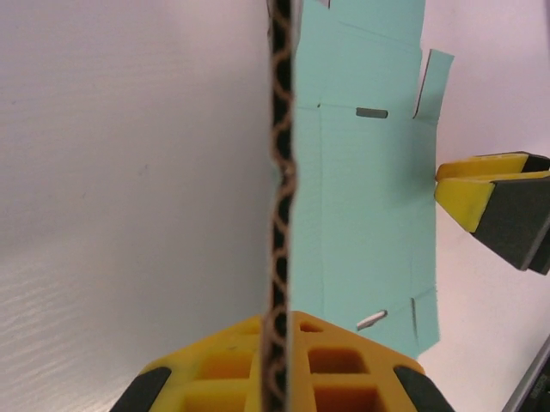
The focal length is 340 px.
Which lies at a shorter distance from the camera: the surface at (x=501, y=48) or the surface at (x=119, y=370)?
surface at (x=119, y=370)
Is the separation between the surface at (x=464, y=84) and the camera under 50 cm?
yes
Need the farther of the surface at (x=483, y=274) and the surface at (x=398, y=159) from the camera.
surface at (x=483, y=274)
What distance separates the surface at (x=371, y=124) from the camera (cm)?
24
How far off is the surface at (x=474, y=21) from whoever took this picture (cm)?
35
